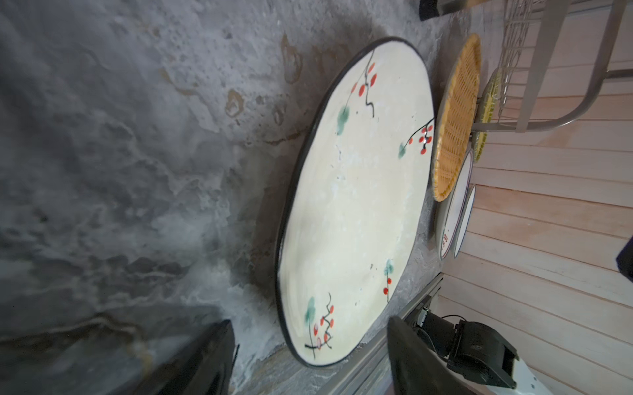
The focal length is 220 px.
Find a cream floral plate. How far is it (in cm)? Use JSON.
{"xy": [356, 205], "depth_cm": 15.3}
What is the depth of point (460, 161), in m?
0.344
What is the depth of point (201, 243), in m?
0.083
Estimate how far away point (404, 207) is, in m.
0.226
